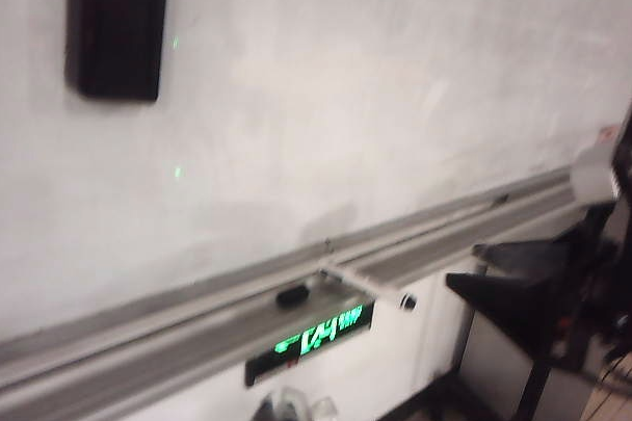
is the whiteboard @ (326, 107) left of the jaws No.
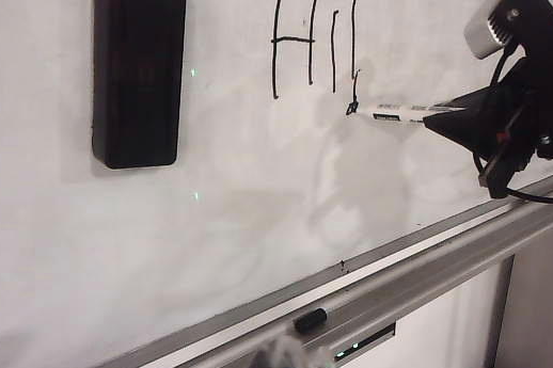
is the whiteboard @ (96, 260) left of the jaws Yes.
